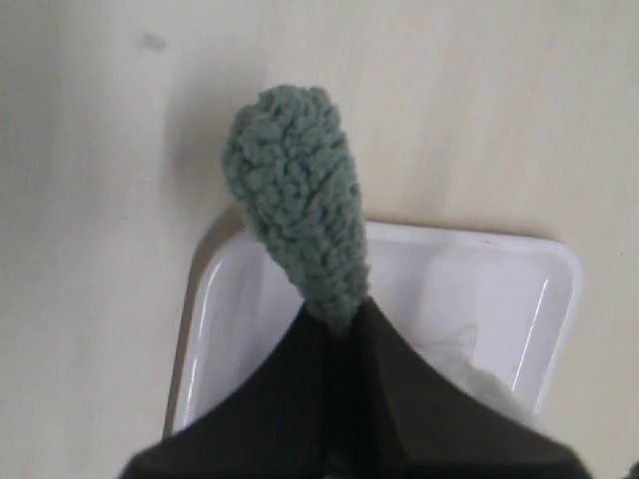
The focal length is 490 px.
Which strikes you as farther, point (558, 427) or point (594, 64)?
point (558, 427)

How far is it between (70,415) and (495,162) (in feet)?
0.655

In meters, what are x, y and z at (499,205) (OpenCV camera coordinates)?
(0.086, -0.007, 0.235)

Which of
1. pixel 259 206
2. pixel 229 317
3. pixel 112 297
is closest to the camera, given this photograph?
pixel 259 206

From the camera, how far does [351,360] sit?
0.102m

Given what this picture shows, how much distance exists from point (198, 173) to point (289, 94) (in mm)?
81

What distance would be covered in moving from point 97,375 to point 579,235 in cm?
24.0

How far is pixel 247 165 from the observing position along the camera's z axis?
9.6 cm

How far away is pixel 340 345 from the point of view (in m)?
0.105

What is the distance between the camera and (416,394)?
73 mm

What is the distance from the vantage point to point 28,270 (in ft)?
0.507

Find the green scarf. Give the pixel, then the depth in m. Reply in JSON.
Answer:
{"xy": [295, 190], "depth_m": 0.096}

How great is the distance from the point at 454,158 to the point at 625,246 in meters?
0.142

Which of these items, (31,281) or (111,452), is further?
(111,452)

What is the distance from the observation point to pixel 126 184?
0.160m

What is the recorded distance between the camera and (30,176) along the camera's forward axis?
0.486 ft

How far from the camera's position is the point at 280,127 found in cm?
9.5

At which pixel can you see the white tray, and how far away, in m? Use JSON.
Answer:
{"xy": [544, 299], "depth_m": 0.261}

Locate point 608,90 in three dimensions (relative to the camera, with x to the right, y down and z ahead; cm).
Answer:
(14.3, -6.4, 24.5)
